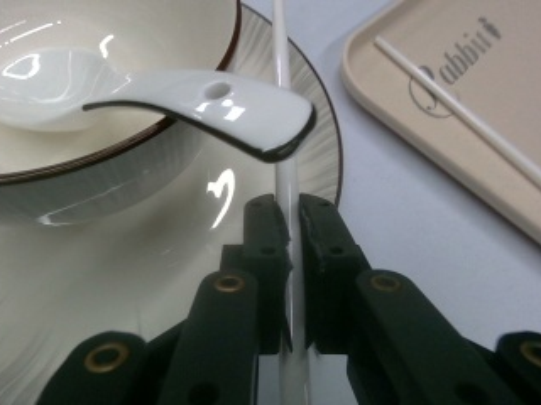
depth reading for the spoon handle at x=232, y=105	0.075m
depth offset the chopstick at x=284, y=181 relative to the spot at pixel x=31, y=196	0.051m
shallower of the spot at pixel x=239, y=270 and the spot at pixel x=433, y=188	the spot at pixel x=239, y=270
